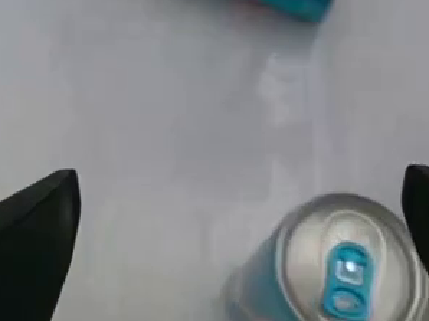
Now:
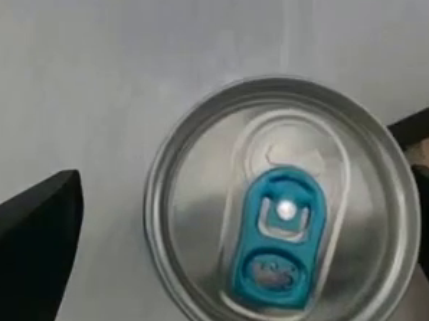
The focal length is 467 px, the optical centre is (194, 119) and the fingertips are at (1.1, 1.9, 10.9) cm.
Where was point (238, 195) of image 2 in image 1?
[324, 258]
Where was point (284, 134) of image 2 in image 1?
[345, 224]
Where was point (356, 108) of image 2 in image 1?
[383, 208]
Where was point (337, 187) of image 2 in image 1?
[378, 253]
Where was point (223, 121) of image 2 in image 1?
[310, 218]
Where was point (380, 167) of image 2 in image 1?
[401, 241]
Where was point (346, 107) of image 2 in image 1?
[378, 208]
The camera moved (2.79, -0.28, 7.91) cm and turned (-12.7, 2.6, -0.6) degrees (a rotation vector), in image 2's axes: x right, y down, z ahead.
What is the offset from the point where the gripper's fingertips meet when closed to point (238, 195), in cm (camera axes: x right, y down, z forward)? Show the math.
Same point in image 1: (324, 258)
Lens distortion: small
Without the rotation = (324, 258) rotated by (12.7, -2.6, 0.6) degrees = (296, 151)
Disparity in x = 296 - 238 = 58 px
Pixels from centre = 296 - 194 = 102 px
Depth = (focal length * move right - pixels from centre * move ahead) / disparity = (467 * 2.79 - 102 * 7.91) / 58 = (1302.93 - 806.82) / 58 = 496.11 / 58 = 8.6 cm
Right of the camera = (x - centre x) * depth / focal length = (238 - 194) * 8.6 / 467 = 0.8 cm
Down from the camera = (y - centre y) * depth / focal length = (195 - 119) * 8.6 / 467 = 1.4 cm
From the fingertips = (right, down, depth) - fingertips = (0.8, 1.4, 8.6) - (1.1, 1.9, 10.9) = (-0.3, -0.5, -2.3) cm
Would closing now pinch that exact spot? maybe
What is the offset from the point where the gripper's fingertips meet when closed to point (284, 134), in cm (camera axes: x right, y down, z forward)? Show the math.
Same point in image 1: (345, 224)
Lens distortion: small
Without the rotation = (345, 224) rotated by (12.7, -2.6, 0.6) degrees = (318, 119)
Disparity in x = 318 - 284 = 34 px
Pixels from centre = 318 - 194 = 124 px
Depth = (focal length * move right - pixels from centre * move ahead) / disparity = (467 * 2.79 - 124 * 7.91) / 34 = (1302.93 - 980.84) / 34 = 322.09 / 34 = 9.5 cm
Right of the camera = (x - centre x) * depth / focal length = (284 - 194) * 9.5 / 467 = 1.8 cm
Down from the camera = (y - centre y) * depth / focal length = (134 - 119) * 9.5 / 467 = 0.3 cm
From the fingertips = (right, down, depth) - fingertips = (1.8, 0.3, 9.5) - (1.1, 1.9, 10.9) = (0.7, -1.6, -1.4) cm
Would closing now pinch that exact spot? no
